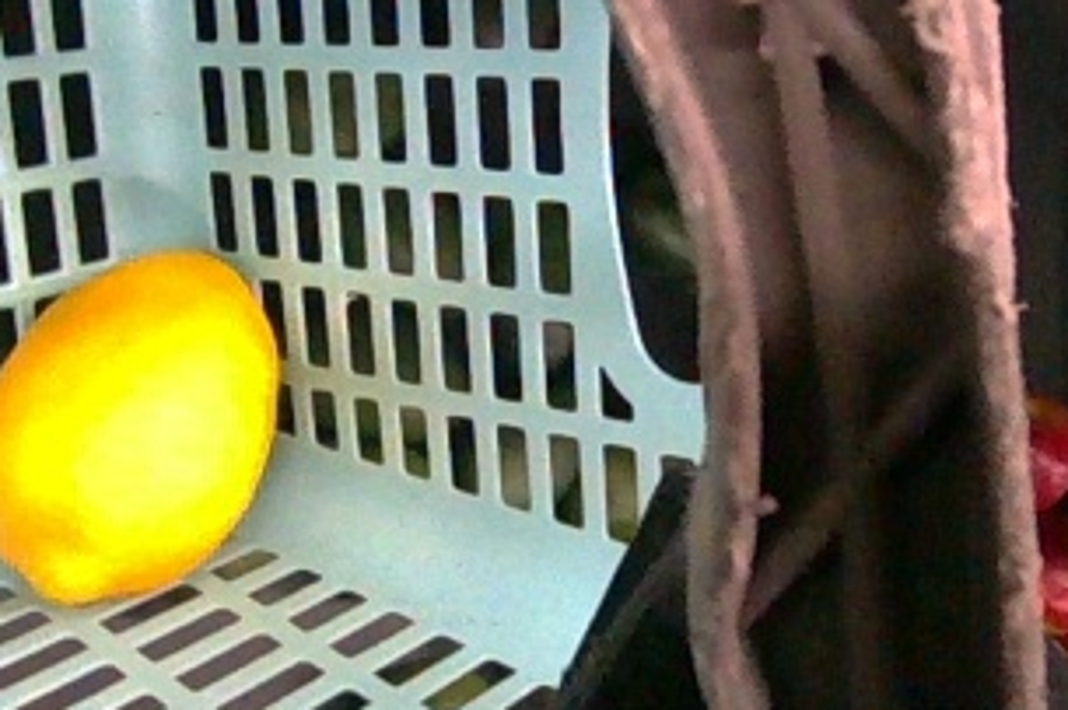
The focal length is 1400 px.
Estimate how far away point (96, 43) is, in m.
0.34
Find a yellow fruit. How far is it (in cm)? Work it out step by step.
Location: (127, 435)
Edges: (2, 558), (257, 303)
Span in pixels = √((257 - 2)² + (558 - 303)²) = 361 px
Real span ≈ 7.7 cm
Depth = focal length × real span / span in pixels = 1400 × 7.7 / 361 = 29.9 cm
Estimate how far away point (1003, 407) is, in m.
0.07
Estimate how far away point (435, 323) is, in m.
0.31
